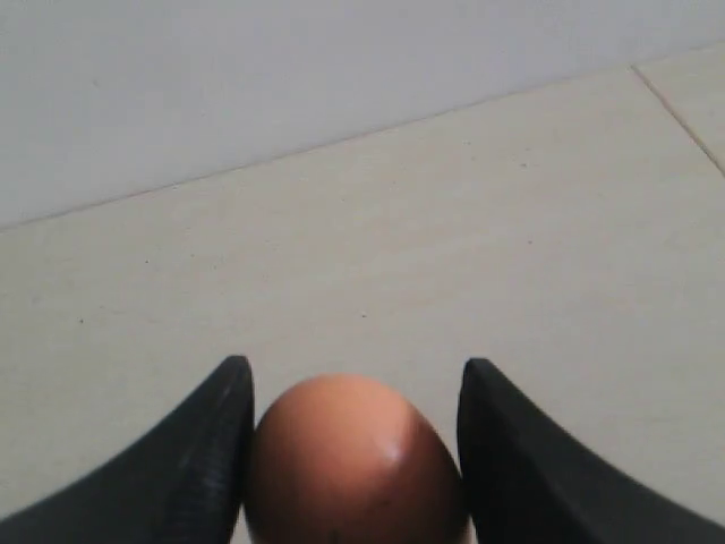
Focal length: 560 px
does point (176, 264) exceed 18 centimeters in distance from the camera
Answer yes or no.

yes

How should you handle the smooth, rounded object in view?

Grip it gently and move it slowly, because its shell could crack.

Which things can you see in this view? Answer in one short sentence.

I can see a brown egg, two dark gripper fingers, a pale beige surface with small dark specks, and a greyish-white area behind it.

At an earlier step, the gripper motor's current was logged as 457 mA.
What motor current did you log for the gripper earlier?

457 mA

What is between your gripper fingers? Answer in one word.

Egg

